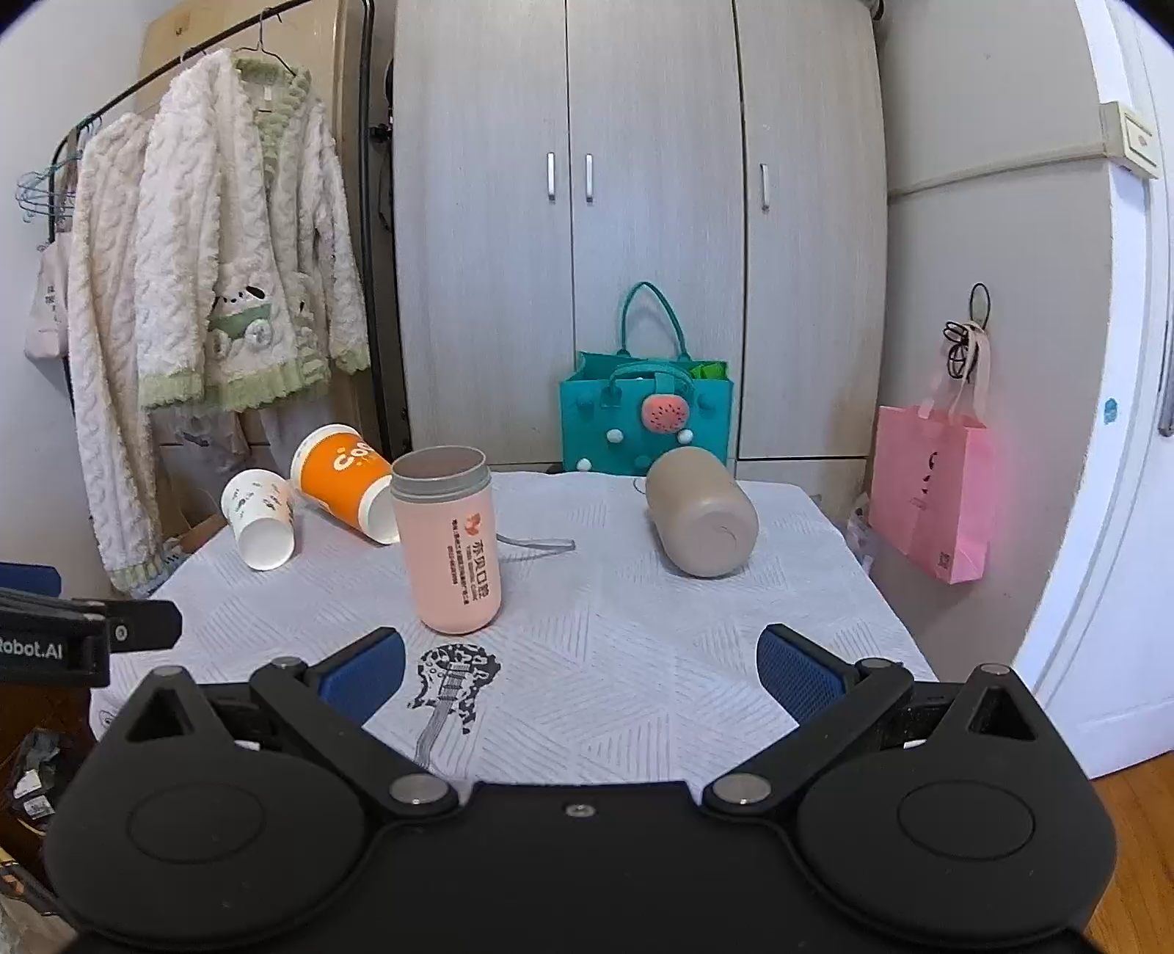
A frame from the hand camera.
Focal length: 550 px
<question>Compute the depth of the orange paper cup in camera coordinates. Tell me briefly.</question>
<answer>463 millimeters, roughly.</answer>
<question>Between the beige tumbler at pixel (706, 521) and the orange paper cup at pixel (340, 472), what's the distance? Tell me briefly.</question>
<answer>About 323 millimeters.</answer>
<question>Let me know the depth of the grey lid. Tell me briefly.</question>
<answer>That's 308 millimeters.</answer>
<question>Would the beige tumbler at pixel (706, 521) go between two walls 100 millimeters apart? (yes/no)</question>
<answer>Yes.</answer>
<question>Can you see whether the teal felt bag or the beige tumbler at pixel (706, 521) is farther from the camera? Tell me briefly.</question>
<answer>I'd go with the teal felt bag.</answer>
